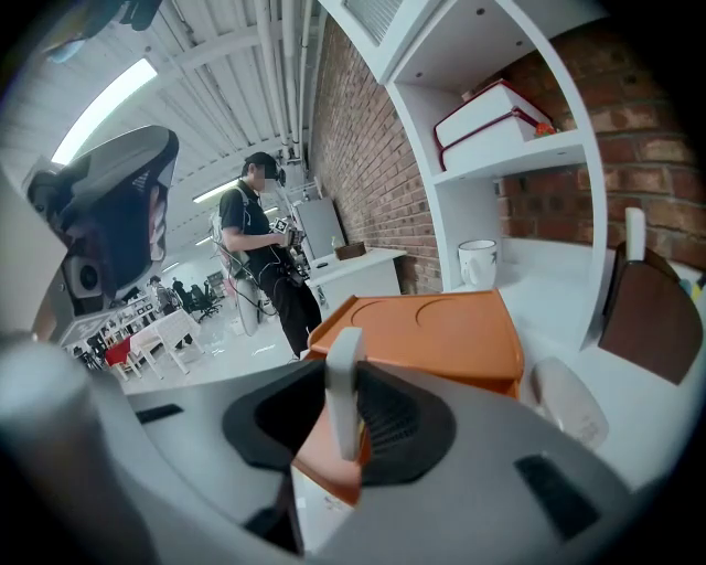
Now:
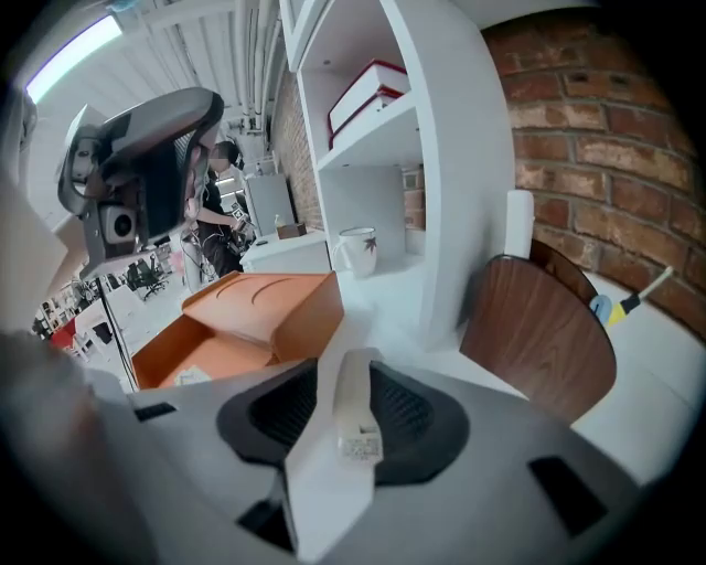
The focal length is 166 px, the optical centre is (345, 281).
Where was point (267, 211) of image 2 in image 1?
[317, 234]
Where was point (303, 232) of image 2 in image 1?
[363, 251]
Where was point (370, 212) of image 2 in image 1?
[476, 224]
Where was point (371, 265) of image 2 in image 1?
[492, 278]
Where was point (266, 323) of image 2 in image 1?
[481, 350]
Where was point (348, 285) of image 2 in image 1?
hidden
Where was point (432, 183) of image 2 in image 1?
[600, 210]
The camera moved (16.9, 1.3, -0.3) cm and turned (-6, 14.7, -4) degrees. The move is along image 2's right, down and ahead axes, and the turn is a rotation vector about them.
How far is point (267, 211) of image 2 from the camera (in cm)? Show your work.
Match in image 1: (317, 234)
Lens distortion: too large to triangulate
Depth by eye ≈ 202.3 cm
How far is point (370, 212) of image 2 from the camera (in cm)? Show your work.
Match in image 1: (476, 224)
Lens distortion: too large to triangulate
Depth by eye ≈ 37.6 cm
